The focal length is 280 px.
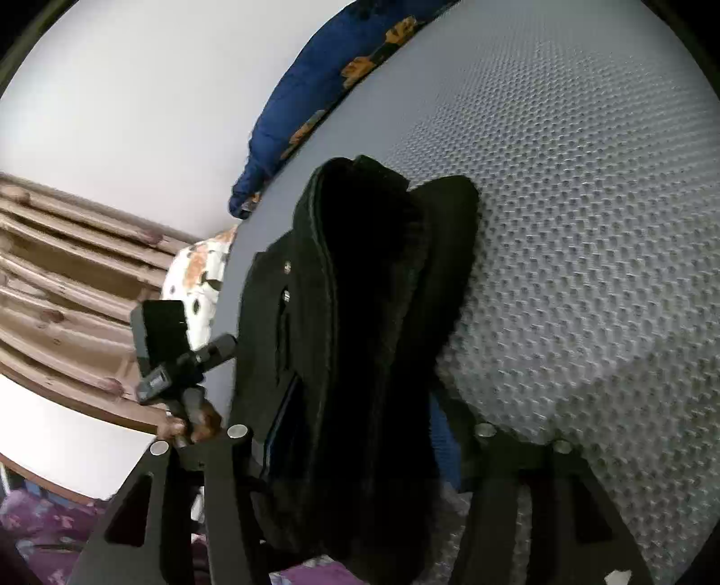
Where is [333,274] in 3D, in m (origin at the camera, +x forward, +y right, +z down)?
(0.098, -0.009, -0.011)

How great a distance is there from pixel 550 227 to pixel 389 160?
15.5 cm

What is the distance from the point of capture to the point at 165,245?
3.333 ft

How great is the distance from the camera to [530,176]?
0.102m

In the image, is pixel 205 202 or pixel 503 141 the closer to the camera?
pixel 503 141

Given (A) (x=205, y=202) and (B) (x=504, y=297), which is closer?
(B) (x=504, y=297)

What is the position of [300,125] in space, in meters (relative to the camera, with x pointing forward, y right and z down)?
(0.443, -0.112, -0.345)

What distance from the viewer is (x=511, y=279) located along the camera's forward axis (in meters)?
0.101

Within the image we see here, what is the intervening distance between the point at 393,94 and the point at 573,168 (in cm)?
24.5

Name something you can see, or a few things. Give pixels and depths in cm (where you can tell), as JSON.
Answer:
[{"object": "mattress", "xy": [585, 224], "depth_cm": 7.8}, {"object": "white cloth", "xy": [197, 279], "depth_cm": 81.8}, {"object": "purple patterned fabric", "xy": [45, 522]}, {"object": "dark blue cloth", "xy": [314, 85], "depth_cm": 35.9}, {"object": "pants", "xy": [360, 341], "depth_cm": 10.3}]

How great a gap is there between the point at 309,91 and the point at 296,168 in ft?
0.496

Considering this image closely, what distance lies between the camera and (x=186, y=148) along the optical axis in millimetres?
616

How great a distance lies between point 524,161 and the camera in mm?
105

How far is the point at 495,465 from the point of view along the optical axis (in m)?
0.058

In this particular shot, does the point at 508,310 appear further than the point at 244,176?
No

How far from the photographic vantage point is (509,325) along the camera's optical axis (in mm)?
97

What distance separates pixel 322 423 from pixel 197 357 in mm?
185

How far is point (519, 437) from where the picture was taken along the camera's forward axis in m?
0.078
